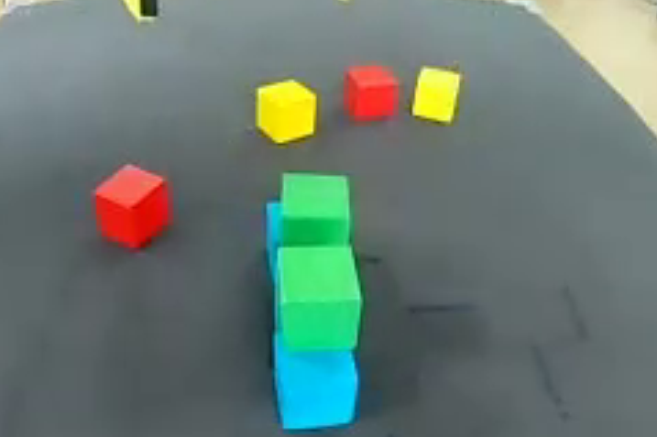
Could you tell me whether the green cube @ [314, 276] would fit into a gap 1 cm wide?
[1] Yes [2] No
[2]
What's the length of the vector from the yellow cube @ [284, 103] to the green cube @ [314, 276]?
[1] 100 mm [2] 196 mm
[2]
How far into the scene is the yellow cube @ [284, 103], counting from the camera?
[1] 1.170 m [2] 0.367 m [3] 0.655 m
[2]
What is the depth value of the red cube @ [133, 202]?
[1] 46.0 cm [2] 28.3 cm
[2]
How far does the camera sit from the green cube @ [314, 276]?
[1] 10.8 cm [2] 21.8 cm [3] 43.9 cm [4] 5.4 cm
[2]
